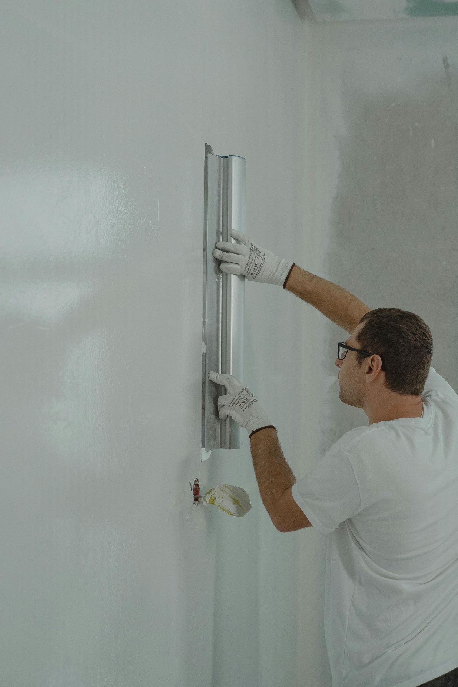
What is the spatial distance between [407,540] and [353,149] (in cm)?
175

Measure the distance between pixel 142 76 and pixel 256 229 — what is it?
90cm

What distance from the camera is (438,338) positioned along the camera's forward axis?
2847mm

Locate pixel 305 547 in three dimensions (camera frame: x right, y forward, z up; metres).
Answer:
(0.30, 2.99, -0.78)

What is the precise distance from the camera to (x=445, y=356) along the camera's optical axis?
2.84 meters

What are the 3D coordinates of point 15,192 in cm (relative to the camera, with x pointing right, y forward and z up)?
(-25, 92, 18)

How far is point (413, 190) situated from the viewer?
2.87 m

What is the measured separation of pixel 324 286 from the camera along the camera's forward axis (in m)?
2.02

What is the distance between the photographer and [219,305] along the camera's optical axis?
1.78 m

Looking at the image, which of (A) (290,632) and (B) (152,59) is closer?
(B) (152,59)

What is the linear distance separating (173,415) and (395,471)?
0.47 meters

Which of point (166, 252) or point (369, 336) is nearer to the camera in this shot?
point (166, 252)

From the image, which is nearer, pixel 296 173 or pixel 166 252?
pixel 166 252

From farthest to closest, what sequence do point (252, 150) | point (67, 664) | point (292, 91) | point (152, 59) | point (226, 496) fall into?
point (292, 91), point (252, 150), point (226, 496), point (152, 59), point (67, 664)

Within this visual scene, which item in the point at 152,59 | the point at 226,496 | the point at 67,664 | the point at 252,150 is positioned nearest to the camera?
the point at 67,664

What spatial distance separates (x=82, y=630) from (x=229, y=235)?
0.96 m

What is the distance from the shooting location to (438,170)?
2.85 metres

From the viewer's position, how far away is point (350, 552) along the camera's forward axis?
5.68 feet

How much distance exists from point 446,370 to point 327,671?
1.23 metres

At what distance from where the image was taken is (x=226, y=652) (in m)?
1.94

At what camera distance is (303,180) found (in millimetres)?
2905

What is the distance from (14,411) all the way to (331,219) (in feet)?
7.23

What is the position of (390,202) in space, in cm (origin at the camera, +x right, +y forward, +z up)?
(62, 290, 54)
